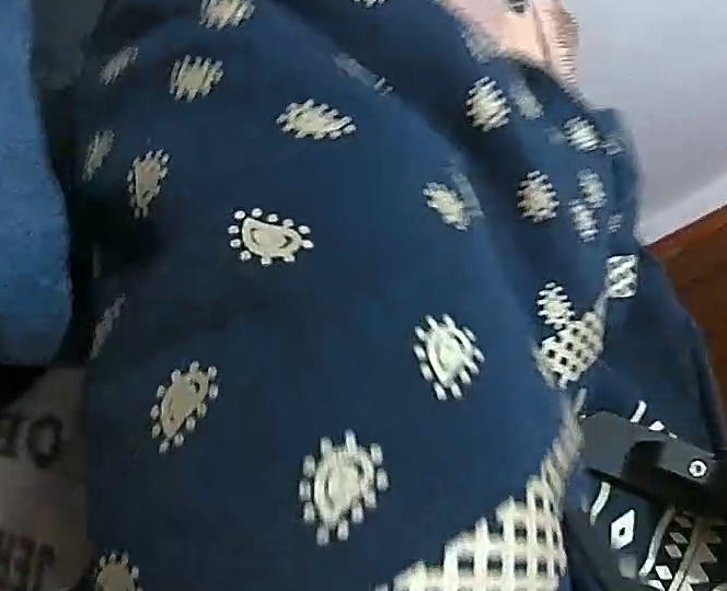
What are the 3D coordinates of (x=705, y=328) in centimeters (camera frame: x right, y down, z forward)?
(109.7, 8.8, 196.0)

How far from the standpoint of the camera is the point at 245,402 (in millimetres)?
85

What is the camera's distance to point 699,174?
2.045 metres

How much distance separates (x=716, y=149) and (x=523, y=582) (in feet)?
7.303

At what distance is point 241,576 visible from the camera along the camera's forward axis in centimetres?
7.7

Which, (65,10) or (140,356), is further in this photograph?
(65,10)

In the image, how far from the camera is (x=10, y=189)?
10.2 centimetres

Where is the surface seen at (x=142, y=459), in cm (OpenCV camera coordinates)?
(-3.0, 2.2, 8.7)

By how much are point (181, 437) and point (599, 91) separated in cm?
186.9

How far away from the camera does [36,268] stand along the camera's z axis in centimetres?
10.5

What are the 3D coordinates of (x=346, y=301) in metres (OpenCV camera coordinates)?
(-0.002, 0.001, 0.090)

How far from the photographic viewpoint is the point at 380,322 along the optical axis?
89mm

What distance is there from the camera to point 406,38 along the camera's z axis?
12.5 cm

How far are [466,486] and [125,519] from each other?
0.155 ft

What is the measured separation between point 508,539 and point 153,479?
4.8 centimetres

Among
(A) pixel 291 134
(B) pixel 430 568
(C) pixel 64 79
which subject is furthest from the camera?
(C) pixel 64 79

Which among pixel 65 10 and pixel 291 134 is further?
pixel 65 10

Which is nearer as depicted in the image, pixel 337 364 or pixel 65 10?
pixel 337 364

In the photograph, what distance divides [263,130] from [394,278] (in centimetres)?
3.4

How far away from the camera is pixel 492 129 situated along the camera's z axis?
0.422 ft

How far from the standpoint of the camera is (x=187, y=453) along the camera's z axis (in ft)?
0.277

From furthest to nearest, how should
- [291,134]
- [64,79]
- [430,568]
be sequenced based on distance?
[64,79], [291,134], [430,568]
